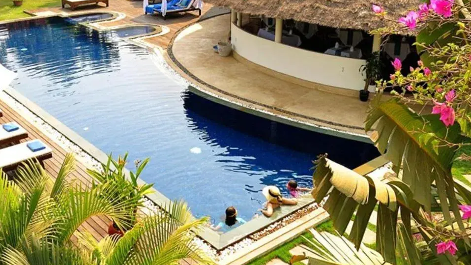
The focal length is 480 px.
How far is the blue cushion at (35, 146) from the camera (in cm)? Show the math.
Opposite edges: (26, 145), (45, 145)
True size ~ 35.9 cm
Apparent size = 45 - 26 = 19 px
Depth = focal length * true size / apparent size = 480 * 35.9 / 19 = 906.9 cm
